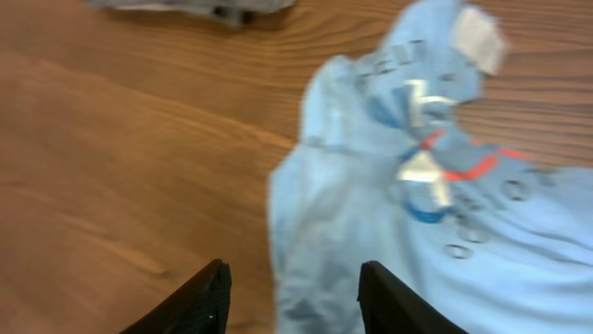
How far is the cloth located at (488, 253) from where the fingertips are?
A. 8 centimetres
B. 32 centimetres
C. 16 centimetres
C
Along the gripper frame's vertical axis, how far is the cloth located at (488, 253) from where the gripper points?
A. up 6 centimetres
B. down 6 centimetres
B
